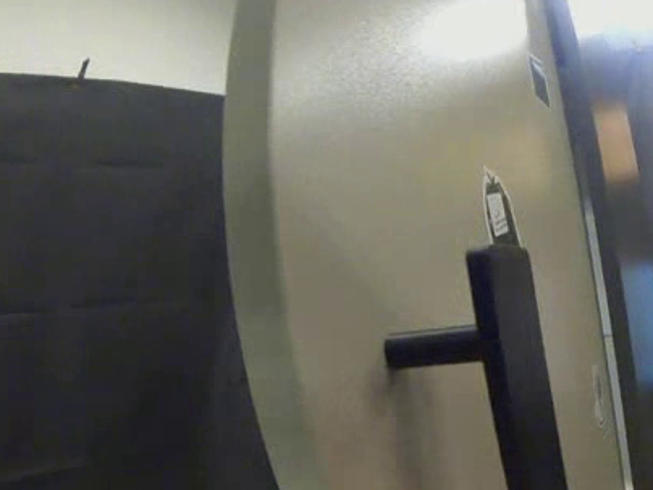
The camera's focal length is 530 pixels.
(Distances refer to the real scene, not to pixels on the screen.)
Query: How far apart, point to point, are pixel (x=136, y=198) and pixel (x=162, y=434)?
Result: The vector from pixel (x=136, y=198) to pixel (x=162, y=434) has a length of 620 mm.
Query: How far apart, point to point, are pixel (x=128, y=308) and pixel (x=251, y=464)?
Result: The vector from pixel (x=128, y=308) to pixel (x=251, y=464) has a length of 495 mm.
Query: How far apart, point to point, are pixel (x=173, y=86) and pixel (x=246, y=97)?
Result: The vector from pixel (x=173, y=86) to pixel (x=246, y=97) has a length of 1630 mm.
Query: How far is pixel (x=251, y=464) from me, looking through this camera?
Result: The camera is separated from pixel (x=251, y=464) by 1157 mm.
